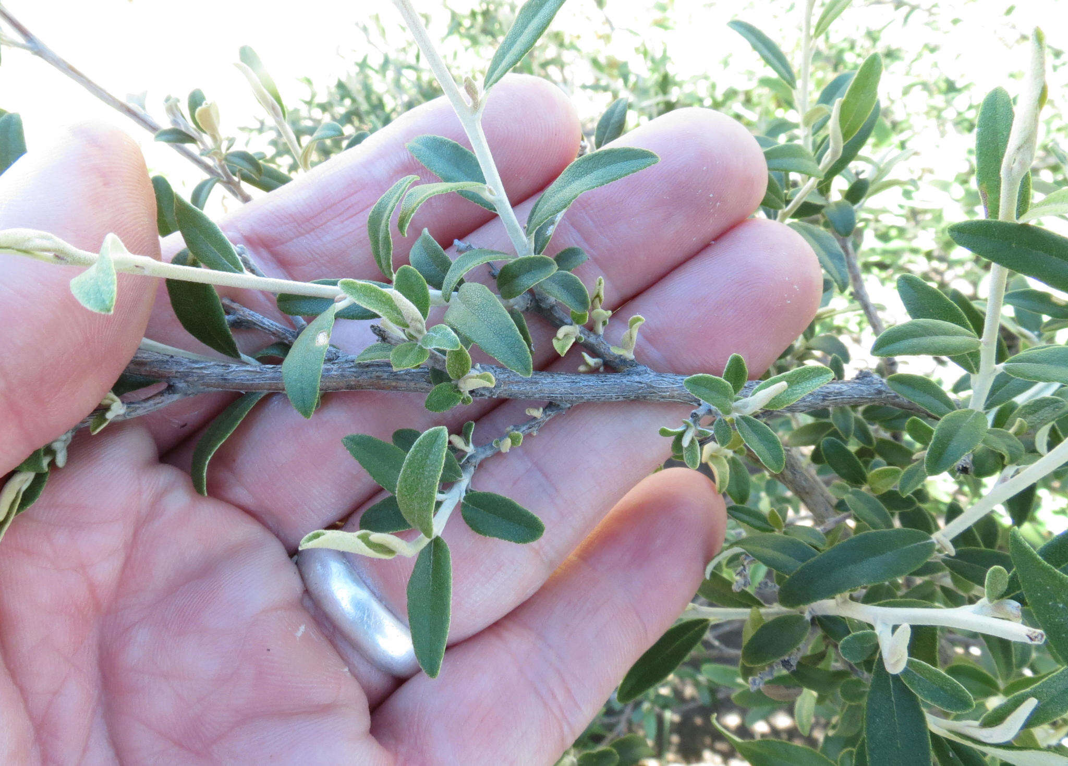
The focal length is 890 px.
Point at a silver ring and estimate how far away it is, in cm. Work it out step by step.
Position in the image: (357, 611)
Opposite edges: (303, 550), (412, 675)
Apparent size = √((412 − 303)² + (675 − 550)²) = 166 px
Physical size ≈ 2.2 cm
Depth = focal length × physical size ÷ apparent size = 890 × 2.2 ÷ 166 = 11.8 cm
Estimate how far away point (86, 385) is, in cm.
9.7
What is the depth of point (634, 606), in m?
0.123
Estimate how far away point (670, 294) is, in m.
0.121
